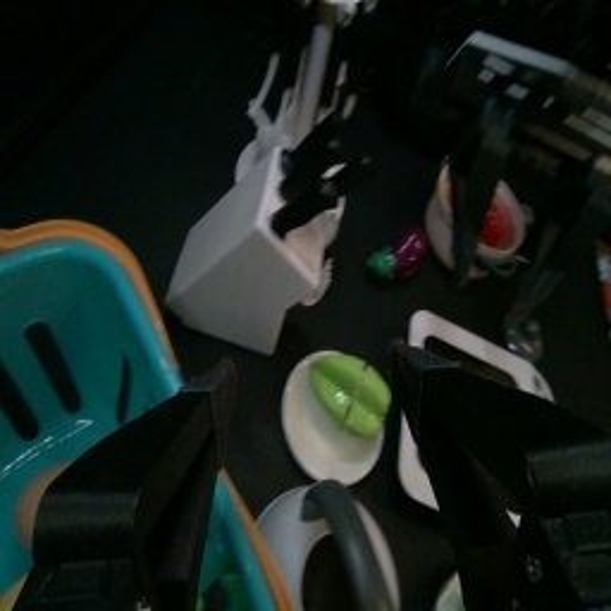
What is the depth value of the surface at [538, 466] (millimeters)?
Around 72 mm.

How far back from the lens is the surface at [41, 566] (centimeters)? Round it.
Around 7 cm.

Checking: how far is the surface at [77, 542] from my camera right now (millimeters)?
Around 68 mm.

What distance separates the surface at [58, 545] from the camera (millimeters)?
Around 68 mm.

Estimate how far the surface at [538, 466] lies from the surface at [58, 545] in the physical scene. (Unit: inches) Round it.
Around 4 in.

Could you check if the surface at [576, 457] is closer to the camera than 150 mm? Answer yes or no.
Yes.

